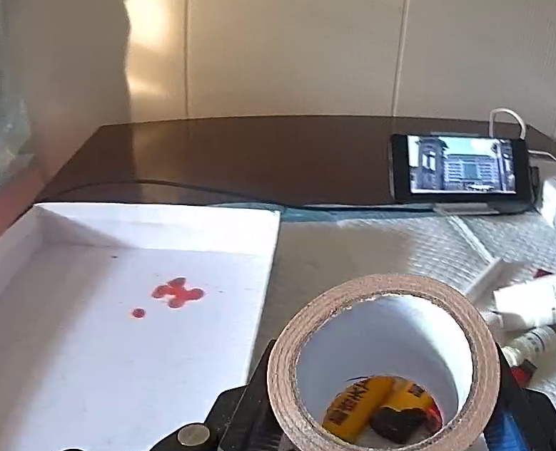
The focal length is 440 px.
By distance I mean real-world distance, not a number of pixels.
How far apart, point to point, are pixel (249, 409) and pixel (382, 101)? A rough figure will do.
About 778 mm.

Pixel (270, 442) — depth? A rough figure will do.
About 86 mm.

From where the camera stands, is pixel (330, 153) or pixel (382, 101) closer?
Pixel (330, 153).

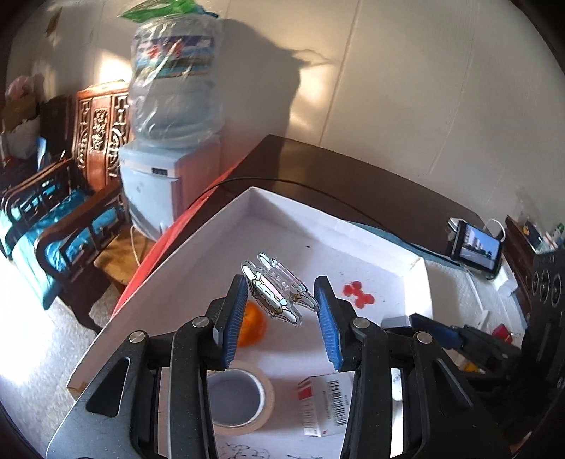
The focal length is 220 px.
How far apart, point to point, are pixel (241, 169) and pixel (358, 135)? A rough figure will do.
About 407 mm.

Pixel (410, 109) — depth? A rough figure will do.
About 491 mm.

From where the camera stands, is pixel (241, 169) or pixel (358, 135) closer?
Pixel (241, 169).

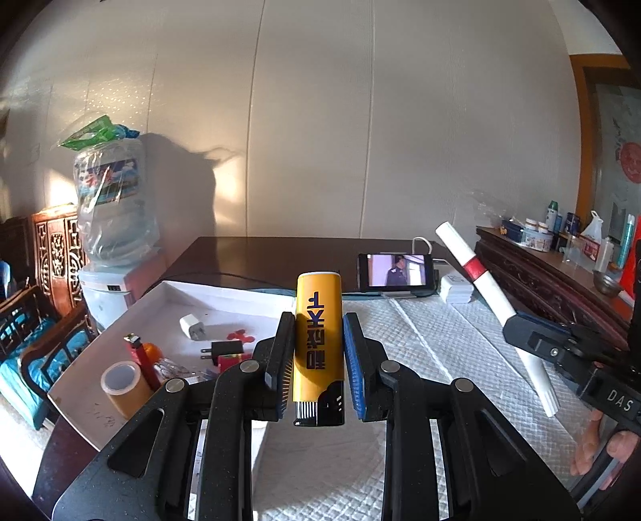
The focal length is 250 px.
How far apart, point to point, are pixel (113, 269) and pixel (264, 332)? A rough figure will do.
About 570 mm.

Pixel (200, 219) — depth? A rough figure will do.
About 768 mm.

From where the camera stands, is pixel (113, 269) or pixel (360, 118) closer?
Pixel (113, 269).

